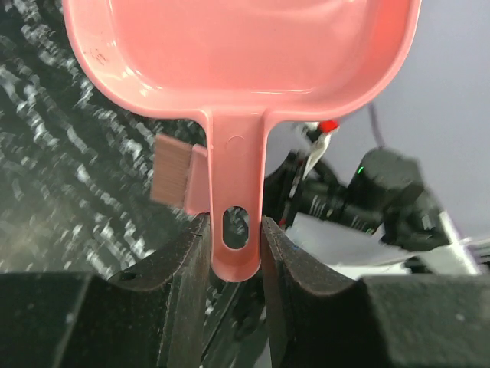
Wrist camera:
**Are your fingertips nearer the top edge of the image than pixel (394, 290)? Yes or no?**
yes

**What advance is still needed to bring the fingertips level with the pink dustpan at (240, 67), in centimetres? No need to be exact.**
6 cm

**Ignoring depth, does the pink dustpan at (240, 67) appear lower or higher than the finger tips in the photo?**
higher

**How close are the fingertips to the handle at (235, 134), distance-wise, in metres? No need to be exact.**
0.04 m

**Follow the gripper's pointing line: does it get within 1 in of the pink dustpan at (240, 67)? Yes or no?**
no

